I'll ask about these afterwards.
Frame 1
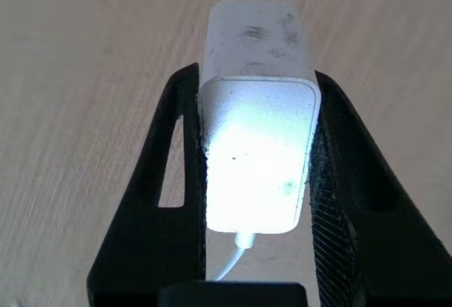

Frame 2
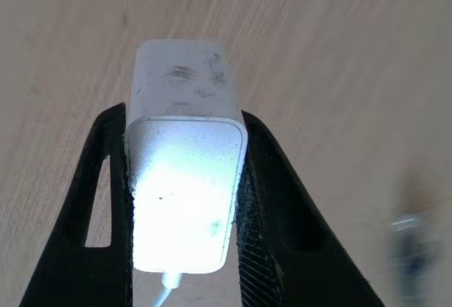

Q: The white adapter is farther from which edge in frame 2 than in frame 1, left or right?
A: Right
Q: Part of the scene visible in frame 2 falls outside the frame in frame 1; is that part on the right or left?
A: Right
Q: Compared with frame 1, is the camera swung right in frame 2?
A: Yes
